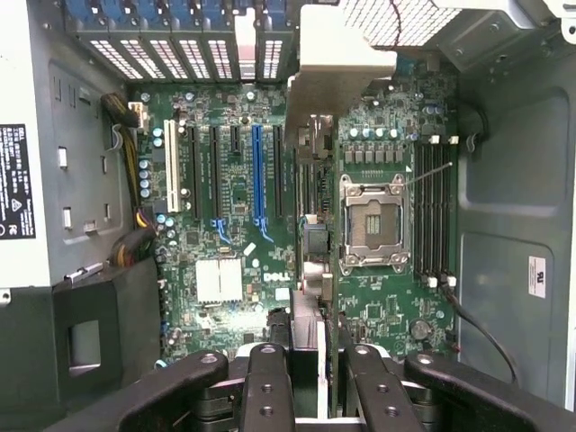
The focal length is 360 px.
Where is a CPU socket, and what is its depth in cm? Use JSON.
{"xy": [374, 209], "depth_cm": 36.1}
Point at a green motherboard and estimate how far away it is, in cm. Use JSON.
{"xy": [232, 227], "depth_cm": 35.2}
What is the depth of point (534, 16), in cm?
22.4
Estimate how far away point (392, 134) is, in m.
0.353
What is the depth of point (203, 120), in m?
0.343
